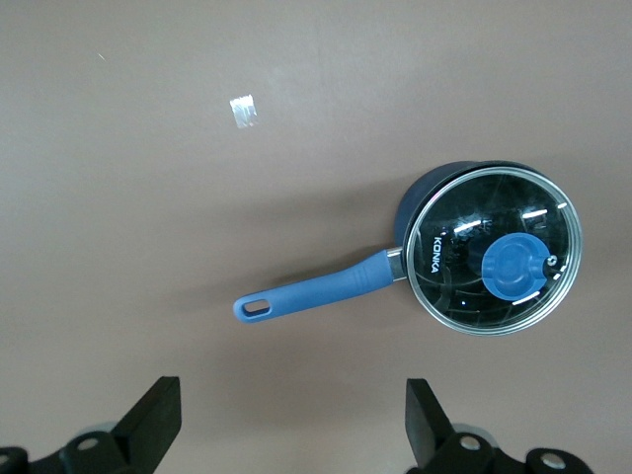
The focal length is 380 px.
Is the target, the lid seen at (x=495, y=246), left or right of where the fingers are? right
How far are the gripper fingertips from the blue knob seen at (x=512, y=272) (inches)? ~9.8 in
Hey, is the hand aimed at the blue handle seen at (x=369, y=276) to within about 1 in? nope
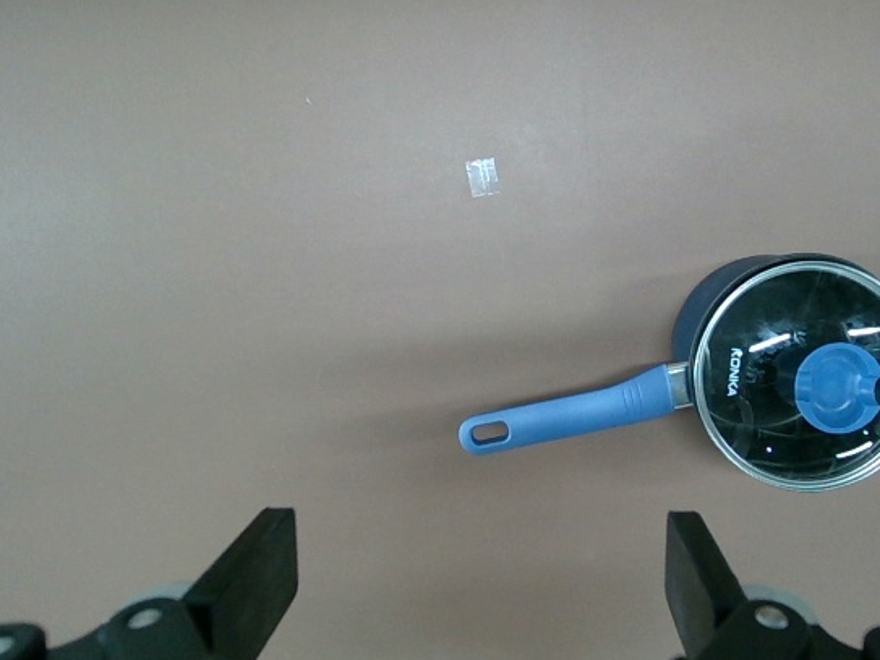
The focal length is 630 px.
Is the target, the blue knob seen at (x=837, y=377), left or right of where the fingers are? right
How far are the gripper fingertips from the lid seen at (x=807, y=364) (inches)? ~12.9 in
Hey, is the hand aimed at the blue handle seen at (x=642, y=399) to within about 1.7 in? nope
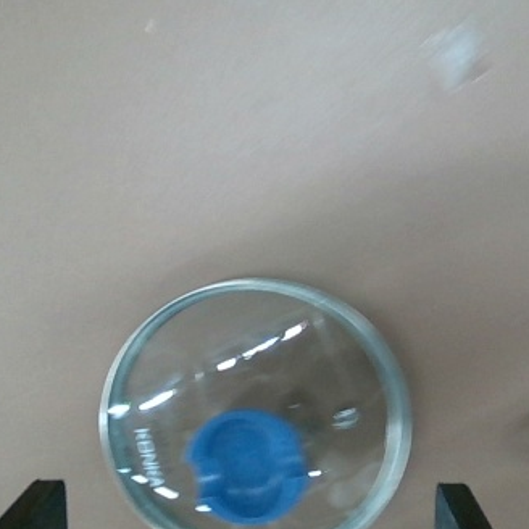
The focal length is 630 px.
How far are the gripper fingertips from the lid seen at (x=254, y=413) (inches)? ~5.4 in
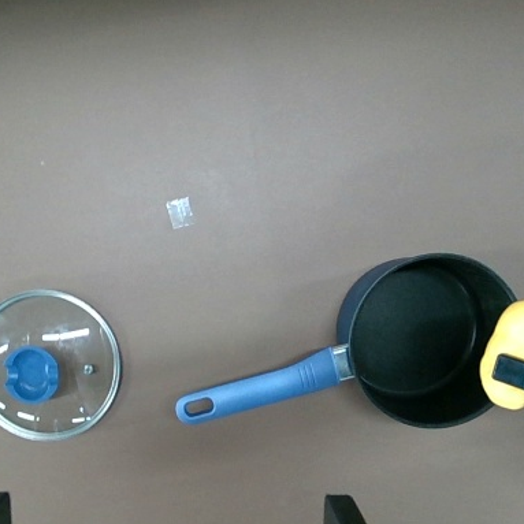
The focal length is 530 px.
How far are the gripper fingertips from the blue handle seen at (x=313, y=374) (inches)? ~14.2 in
